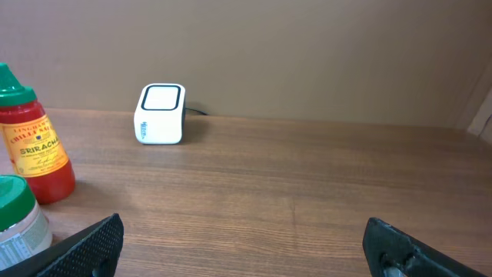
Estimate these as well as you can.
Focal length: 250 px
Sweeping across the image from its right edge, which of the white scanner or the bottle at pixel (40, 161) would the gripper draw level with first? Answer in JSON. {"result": "the white scanner"}
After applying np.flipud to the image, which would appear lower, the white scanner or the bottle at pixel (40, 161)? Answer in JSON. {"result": "the white scanner"}
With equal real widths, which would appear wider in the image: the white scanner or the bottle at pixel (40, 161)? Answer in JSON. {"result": "the bottle"}
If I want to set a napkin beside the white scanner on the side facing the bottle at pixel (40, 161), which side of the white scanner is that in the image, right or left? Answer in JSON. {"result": "left"}
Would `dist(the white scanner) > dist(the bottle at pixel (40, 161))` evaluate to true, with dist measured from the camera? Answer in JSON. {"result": "yes"}
